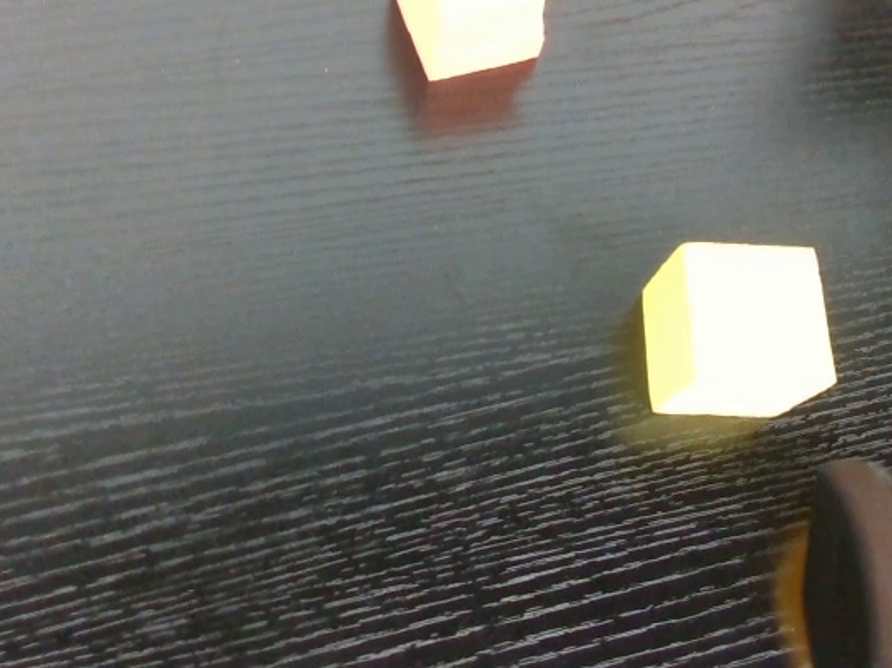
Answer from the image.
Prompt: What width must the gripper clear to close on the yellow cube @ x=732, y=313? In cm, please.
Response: 4.9 cm

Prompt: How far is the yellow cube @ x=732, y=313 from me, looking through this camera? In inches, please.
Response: 10.0 in

